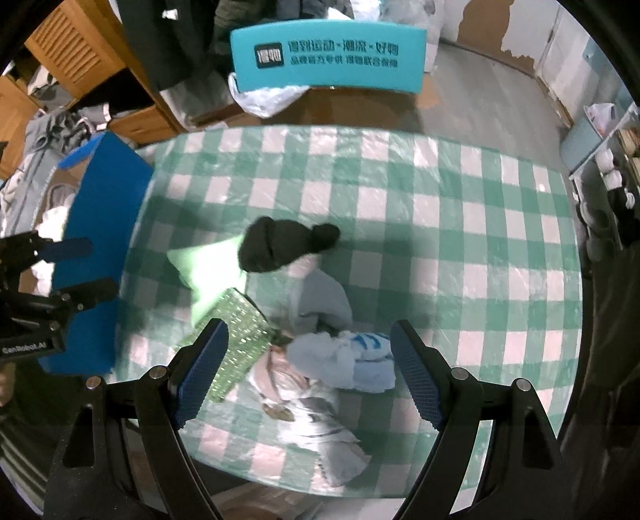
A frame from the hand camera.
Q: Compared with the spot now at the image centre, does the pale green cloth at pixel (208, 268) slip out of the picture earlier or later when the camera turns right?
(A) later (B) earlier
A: B
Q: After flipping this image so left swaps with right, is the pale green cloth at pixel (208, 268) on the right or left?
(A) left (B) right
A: B
